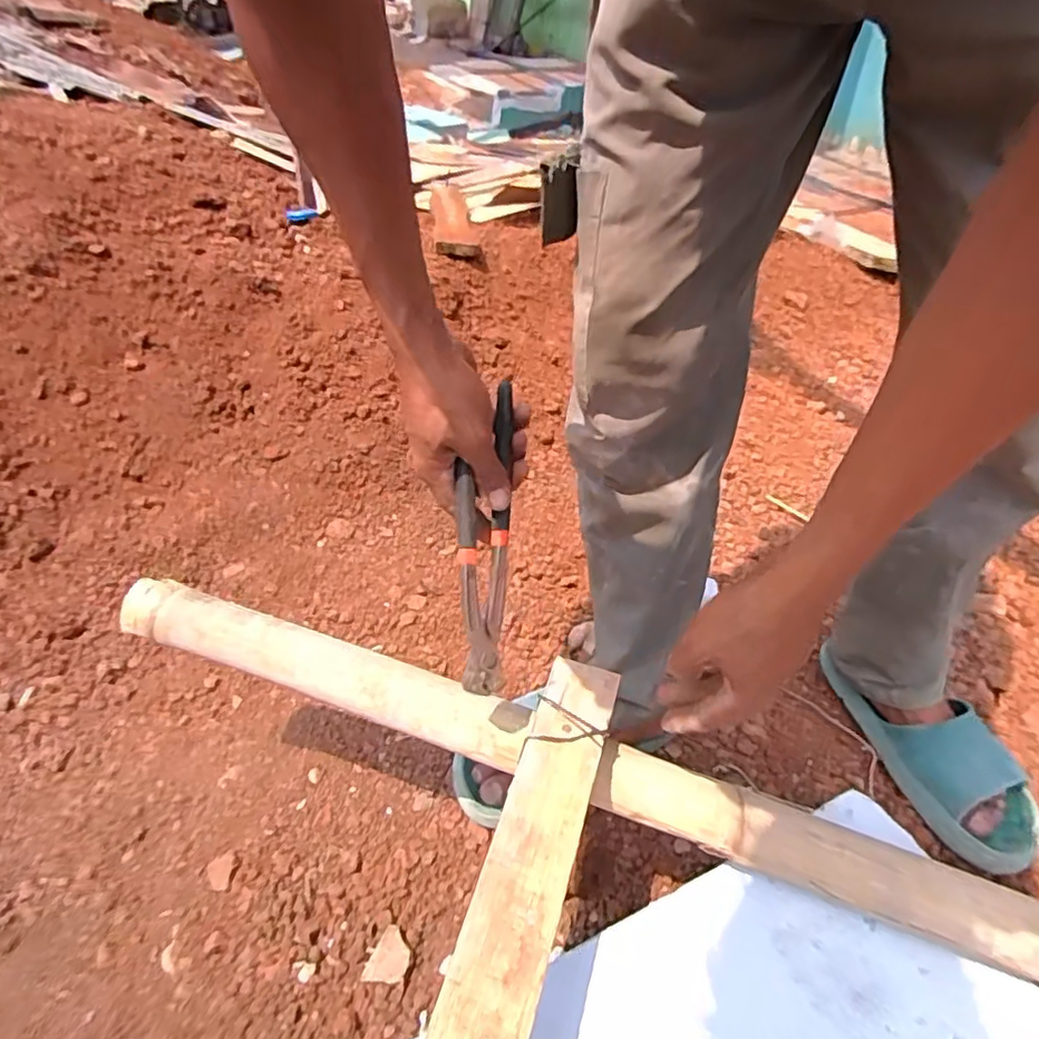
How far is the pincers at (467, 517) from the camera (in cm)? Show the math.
Endpoints: (500, 382), (484, 695)
Physical size ≈ 23.6 cm
Size in the image = √((500 − 484)² + (695 − 382)²) = 313 px
Focal length ≈ 660 px
Distance = focal length × physical size / size in the image = 660 × 23.6 / 313 = 49.8 cm
